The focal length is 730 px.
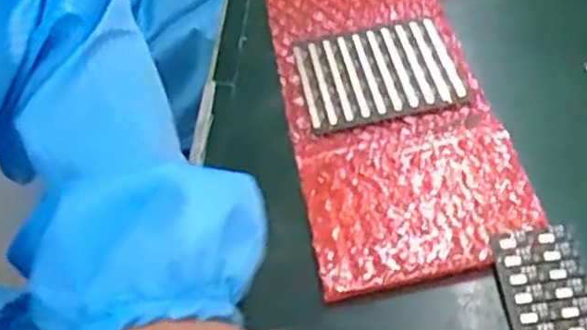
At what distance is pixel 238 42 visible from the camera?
50.2 cm

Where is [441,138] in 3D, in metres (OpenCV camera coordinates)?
(0.085, -0.015, 0.413)

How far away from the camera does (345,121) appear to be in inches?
17.36

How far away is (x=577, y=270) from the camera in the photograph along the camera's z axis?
0.34m

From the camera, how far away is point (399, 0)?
511 mm

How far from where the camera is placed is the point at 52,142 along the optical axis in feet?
1.13

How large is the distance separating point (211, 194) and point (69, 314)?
7.2cm

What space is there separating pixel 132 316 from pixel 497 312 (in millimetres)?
165

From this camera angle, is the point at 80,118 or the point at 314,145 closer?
the point at 80,118

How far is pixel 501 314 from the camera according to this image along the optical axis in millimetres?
341

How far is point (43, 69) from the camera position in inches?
14.06

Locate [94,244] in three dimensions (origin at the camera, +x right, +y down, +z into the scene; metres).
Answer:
(-0.078, 0.031, 0.306)

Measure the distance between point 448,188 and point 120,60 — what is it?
0.18 m

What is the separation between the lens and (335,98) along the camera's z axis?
452 mm

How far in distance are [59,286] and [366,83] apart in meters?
0.23

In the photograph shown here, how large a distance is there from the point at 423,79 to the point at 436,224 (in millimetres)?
117

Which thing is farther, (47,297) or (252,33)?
(252,33)

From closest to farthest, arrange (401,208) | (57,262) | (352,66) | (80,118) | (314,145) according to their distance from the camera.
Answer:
(57,262) < (80,118) < (401,208) < (314,145) < (352,66)

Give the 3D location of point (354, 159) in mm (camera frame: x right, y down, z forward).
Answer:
(34, -3, 410)

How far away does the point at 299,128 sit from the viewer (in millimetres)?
442

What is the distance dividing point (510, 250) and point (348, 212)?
0.09 m

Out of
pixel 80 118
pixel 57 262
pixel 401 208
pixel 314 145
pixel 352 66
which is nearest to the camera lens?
pixel 57 262

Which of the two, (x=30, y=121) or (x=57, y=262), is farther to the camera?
(x=30, y=121)
